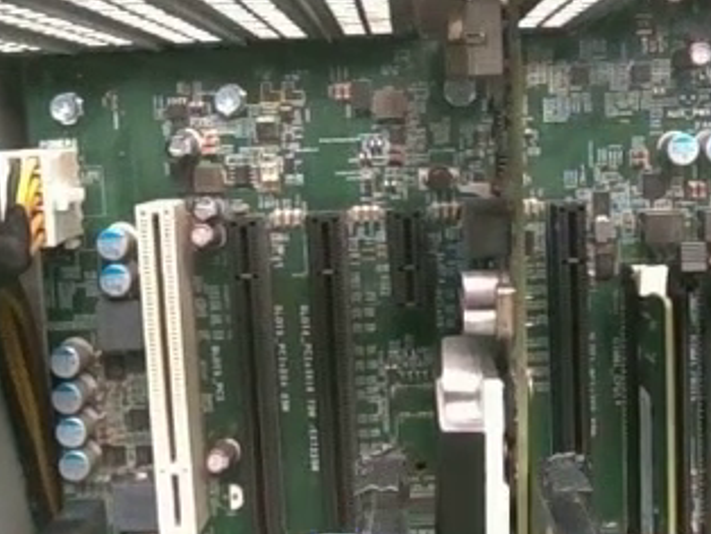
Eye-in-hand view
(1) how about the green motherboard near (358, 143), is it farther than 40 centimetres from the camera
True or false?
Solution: false
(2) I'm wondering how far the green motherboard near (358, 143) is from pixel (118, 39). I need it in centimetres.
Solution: ~6.4 centimetres
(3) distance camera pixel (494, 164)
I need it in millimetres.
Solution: Around 227 millimetres.
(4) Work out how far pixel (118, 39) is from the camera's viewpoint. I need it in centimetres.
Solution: 20.2 centimetres from the camera.
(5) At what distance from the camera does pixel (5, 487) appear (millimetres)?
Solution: The depth is 234 millimetres.
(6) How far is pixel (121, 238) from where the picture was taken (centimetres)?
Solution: 23.1 centimetres, roughly.
